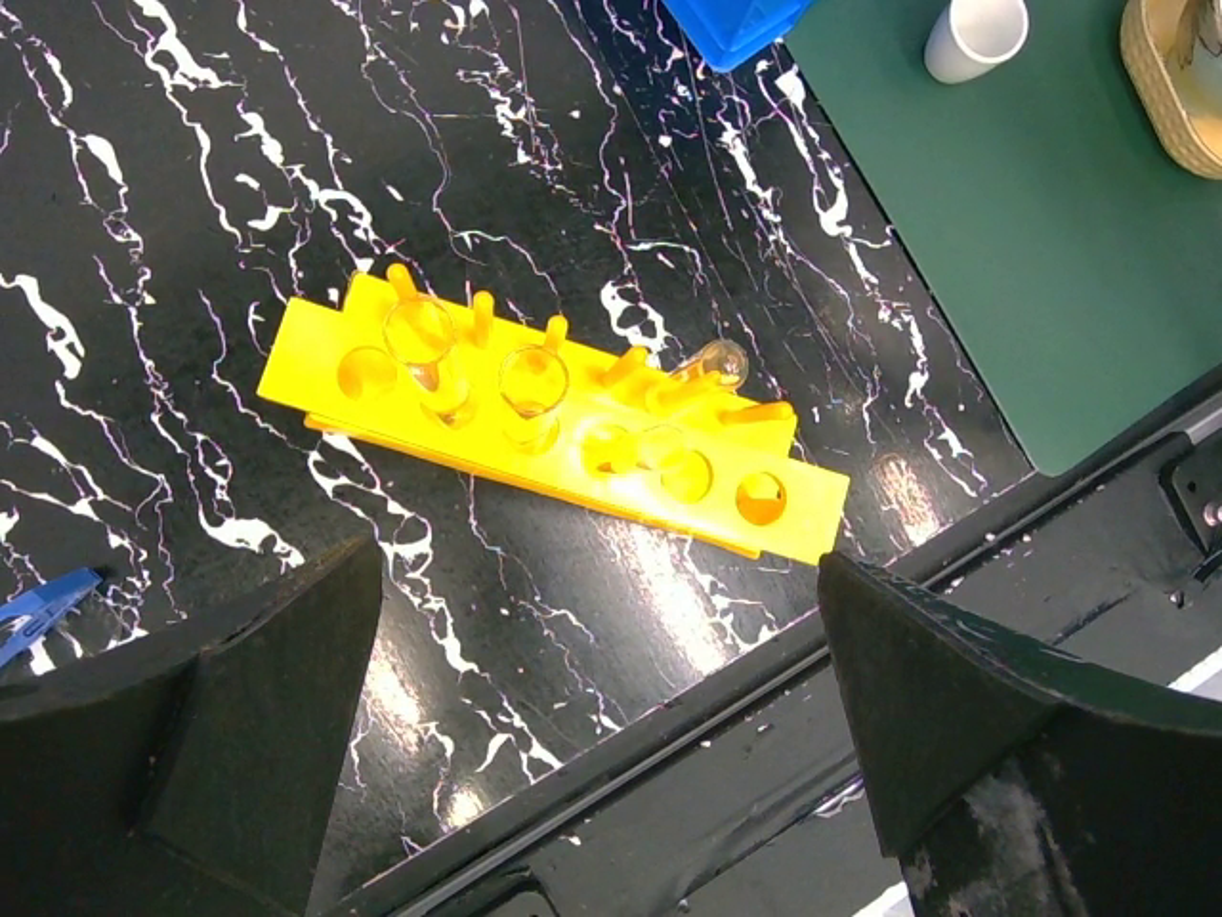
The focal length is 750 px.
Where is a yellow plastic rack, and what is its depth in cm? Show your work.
Pixel: (736, 495)
Edges: (281, 325), (847, 492)
Size in pixels = √((847 − 281)² + (492 − 325)²) = 590 px
Real size ≈ 22.7 cm
Distance from the camera = focal length × real size / size in pixels = 750 × 22.7 / 590 = 28.9 cm
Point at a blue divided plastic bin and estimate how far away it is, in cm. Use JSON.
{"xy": [728, 29], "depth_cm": 36.6}
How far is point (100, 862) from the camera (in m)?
0.067
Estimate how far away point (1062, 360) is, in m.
0.424
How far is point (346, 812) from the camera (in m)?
0.351
